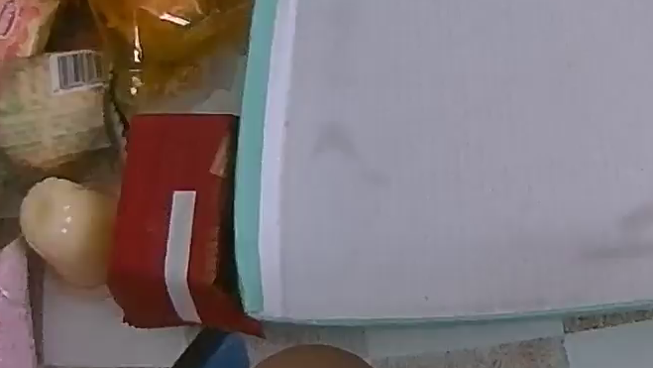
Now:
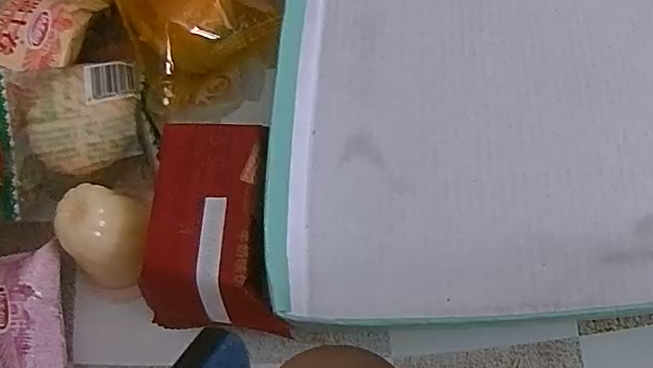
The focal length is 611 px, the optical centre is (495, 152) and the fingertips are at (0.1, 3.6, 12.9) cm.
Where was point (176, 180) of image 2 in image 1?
[144, 174]
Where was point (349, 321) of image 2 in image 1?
[323, 321]
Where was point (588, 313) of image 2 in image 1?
[573, 311]
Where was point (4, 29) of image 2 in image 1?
out of view
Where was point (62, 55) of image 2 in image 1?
[30, 44]
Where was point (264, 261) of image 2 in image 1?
[234, 258]
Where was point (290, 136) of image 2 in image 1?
[262, 126]
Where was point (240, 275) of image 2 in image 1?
[210, 273]
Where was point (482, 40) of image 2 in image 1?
[461, 25]
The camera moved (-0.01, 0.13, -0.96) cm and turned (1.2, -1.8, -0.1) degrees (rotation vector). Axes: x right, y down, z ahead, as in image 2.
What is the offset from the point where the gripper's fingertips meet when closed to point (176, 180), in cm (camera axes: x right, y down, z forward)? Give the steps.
In image 1: (144, 174)
Lens distortion: too large to triangulate
Depth by eye ≈ 19.5 cm
Right of the camera ≈ -11.3 cm
Down from the camera ≈ 1.0 cm
Offset = (right, down, depth) - fingertips = (-11.3, 1.0, 19.5) - (0.1, 3.6, 12.9) = (-11.4, -2.6, 6.6) cm
Would the fingertips close on that exact spot? no
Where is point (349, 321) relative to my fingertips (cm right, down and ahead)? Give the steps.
In image 1: (323, 321)
Lens distortion: too large to triangulate
Depth by eye ≈ 18.0 cm
Right of the camera ≈ -4.5 cm
Down from the camera ≈ 5.2 cm
Offset = (right, down, depth) - fingertips = (-4.5, 5.2, 18.0) - (0.1, 3.6, 12.9) = (-4.6, 1.6, 5.1) cm
Would the fingertips close on that exact spot? no
